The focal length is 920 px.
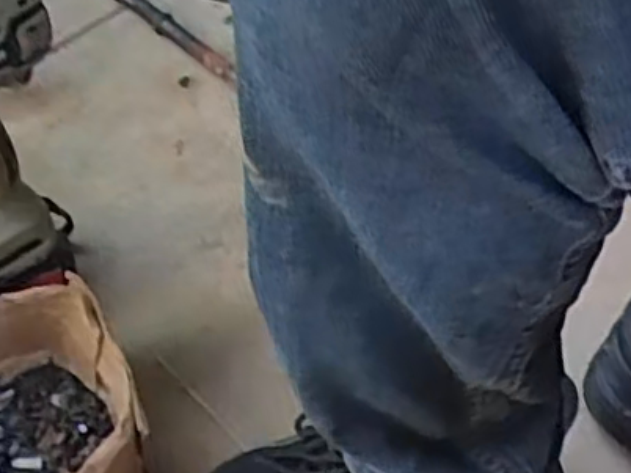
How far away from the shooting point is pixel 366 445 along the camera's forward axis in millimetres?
414

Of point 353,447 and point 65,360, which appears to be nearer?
point 353,447

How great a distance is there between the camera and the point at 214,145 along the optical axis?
2.481 feet

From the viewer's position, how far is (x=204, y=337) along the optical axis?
0.66m

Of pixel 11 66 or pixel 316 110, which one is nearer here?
pixel 316 110

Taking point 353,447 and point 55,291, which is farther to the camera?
point 55,291

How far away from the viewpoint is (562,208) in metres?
0.26

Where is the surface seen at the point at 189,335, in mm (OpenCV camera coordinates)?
(-91, 71, 658)

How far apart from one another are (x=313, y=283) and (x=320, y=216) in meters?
0.04

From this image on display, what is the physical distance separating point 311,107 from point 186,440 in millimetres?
445

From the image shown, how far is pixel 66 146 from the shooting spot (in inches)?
29.99

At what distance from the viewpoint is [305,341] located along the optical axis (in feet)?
1.17

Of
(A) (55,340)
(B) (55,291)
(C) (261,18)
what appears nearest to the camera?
(C) (261,18)

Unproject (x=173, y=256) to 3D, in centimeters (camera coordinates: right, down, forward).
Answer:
(-10.8, 1.5, 69.4)

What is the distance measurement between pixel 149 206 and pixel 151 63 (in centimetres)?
16.8

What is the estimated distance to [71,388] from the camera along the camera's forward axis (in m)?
0.60

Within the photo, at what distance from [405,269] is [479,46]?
0.11 m

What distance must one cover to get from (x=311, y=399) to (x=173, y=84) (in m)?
0.49

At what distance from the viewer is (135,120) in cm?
79.5

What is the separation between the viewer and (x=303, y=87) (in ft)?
0.76

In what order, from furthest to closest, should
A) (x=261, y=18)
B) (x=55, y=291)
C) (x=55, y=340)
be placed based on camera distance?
(x=55, y=340), (x=55, y=291), (x=261, y=18)

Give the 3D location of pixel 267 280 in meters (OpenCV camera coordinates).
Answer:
(-0.017, 0.016, 0.332)
